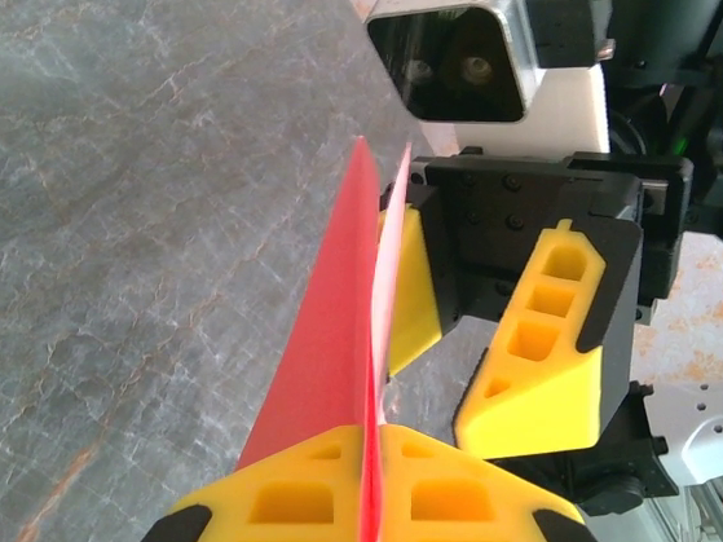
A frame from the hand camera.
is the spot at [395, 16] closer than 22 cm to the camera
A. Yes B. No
A
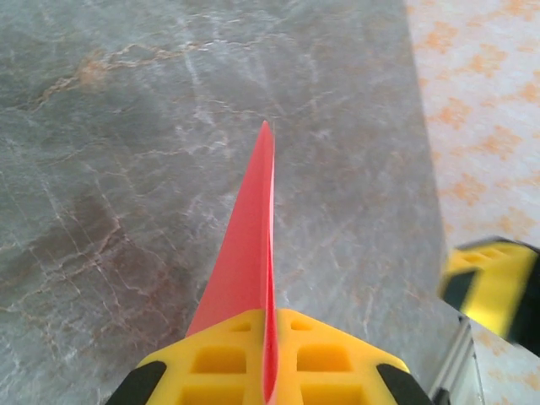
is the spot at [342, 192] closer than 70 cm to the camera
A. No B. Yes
B
